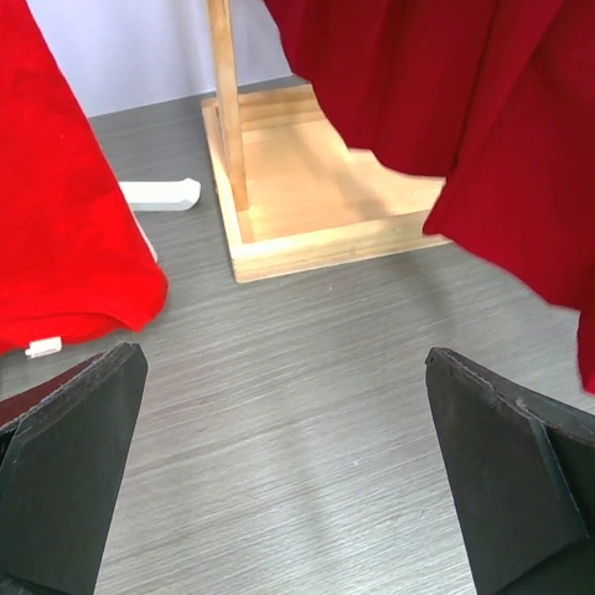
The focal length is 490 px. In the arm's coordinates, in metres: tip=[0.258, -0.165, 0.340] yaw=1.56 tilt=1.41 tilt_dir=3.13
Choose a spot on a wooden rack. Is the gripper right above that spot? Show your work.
Wooden rack: at (306, 203)
Spot straight below the gripper: (281, 506)
Error right in the picture ≈ 0.026 m
Error up in the picture ≈ 0.331 m
Picture right, in the arm's axes = (cos(yaw), sin(yaw)) = (cos(1.56), sin(1.56)) = (0.011, 1.000)
Picture up, in the arm's axes = (-sin(yaw), cos(yaw)) = (-1.000, 0.011)
Move = error right × picture right + error up × picture up = 0.026 × (0.011, 1.000) + 0.331 × (-1.000, 0.011) = (-0.331, 0.030) m
Target = tip + move = (0.258, -0.165) + (-0.331, 0.030) = (-0.073, -0.135) m
Length of the move = √((-0.331)² + 0.030²) = 0.332 m
Lined up (within 0.02 m)? 0.332 ≥ 0.02, so no
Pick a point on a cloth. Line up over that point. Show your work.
Cloth: at (22, 248)
Spot straight below the gripper: (281, 506)
Error right in the picture ≈ -0.186 m
Error up in the picture ≈ 0.146 m
Picture right, in the arm's axes = (cos(yaw), sin(yaw)) = (cos(1.56), sin(1.56)) = (0.011, 1.000)
Picture up, in the arm's axes = (-sin(yaw), cos(yaw)) = (-1.000, 0.011)
Move = error right × picture right + error up × picture up = -0.186 × (0.011, 1.000) + 0.146 × (-1.000, 0.011) = (-0.148, -0.184) m
Target = tip + move = (0.258, -0.165) + (-0.148, -0.184) = (0.110, -0.349) m
Length of the move = √((-0.148)² + (-0.184)²) = 0.236 m
Lined up before moving (within 0.02 m)? 0.236 ≥ 0.02, so no
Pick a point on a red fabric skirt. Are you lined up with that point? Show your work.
Red fabric skirt: at (548, 105)
Spot straight below the gripper: (281, 506)
Error right in the picture ≈ 0.157 m
Error up in the picture ≈ 0.187 m
Picture right, in the arm's axes = (cos(yaw), sin(yaw)) = (cos(1.56), sin(1.56)) = (0.011, 1.000)
Picture up, in the arm's axes = (-sin(yaw), cos(yaw)) = (-1.000, 0.011)
Move = error right × picture right + error up × picture up = 0.157 × (0.011, 1.000) + 0.187 × (-1.000, 0.011) = (-0.185, 0.159) m
Target = tip + move = (0.258, -0.165) + (-0.185, 0.159) = (0.073, -0.006) m
Length of the move = √((-0.185)² + 0.159²) = 0.244 m
Lined up (within 0.02 m)? 0.244 ≥ 0.02, so no
